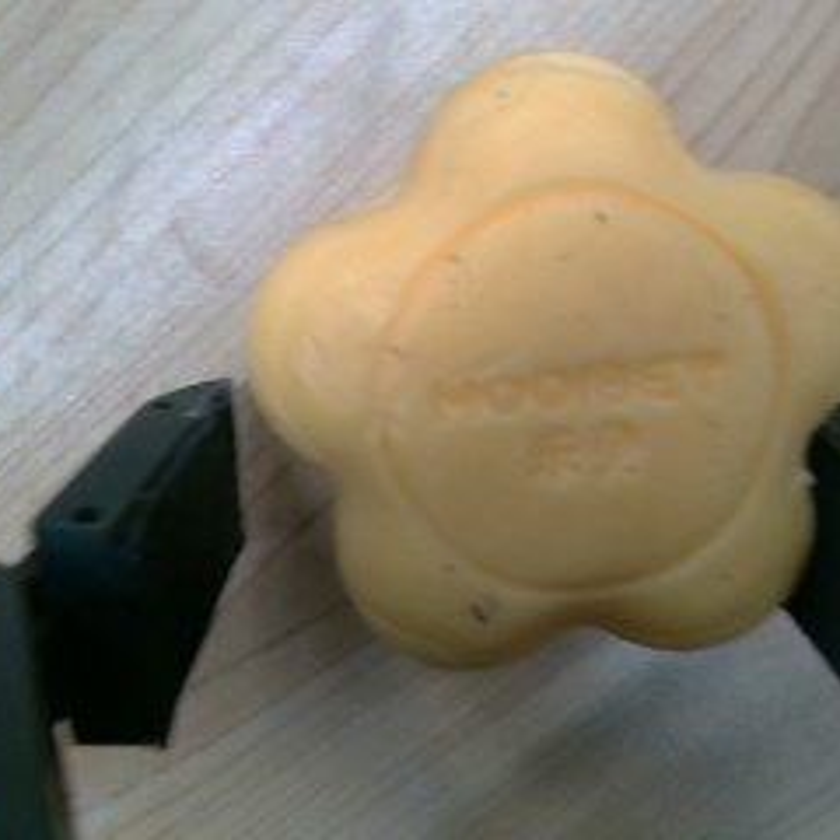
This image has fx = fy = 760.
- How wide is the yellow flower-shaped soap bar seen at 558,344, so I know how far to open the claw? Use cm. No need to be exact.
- About 5 cm.
